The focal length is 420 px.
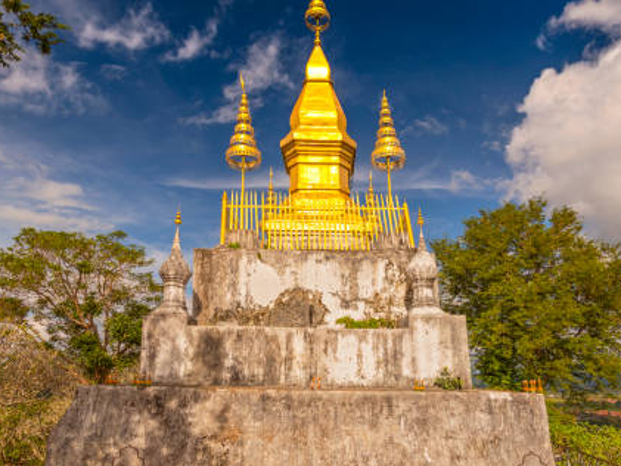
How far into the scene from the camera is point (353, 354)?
1063cm

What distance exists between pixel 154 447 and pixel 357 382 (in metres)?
4.77

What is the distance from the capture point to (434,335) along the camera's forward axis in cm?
1060

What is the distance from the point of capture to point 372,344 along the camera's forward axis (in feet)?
35.1

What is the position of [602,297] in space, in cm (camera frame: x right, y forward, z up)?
(1096, 1537, -241)

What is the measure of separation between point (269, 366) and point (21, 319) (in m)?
16.1

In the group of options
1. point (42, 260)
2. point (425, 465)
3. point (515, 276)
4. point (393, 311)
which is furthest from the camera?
point (42, 260)

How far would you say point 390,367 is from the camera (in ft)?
34.6

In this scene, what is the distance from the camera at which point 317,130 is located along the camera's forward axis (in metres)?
17.7

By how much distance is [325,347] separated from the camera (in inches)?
421

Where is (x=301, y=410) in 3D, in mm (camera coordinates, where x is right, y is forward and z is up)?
(-176, 9129, -3864)

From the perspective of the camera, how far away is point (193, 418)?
9.11 meters

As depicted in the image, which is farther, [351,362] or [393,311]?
[393,311]

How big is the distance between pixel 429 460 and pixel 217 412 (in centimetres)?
466

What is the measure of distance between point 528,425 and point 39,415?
1347cm

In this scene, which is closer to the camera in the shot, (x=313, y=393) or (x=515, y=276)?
(x=313, y=393)

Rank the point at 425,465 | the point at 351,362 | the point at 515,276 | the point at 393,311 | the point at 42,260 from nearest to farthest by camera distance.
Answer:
the point at 425,465
the point at 351,362
the point at 393,311
the point at 515,276
the point at 42,260

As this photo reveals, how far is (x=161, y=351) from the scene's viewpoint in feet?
34.5

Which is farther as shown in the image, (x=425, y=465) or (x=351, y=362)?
(x=351, y=362)

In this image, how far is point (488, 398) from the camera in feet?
30.4

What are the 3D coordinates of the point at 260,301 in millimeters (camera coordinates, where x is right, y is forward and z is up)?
(-1449, 12476, -2024)

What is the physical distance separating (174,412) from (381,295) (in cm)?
643

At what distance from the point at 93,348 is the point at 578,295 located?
68.6ft
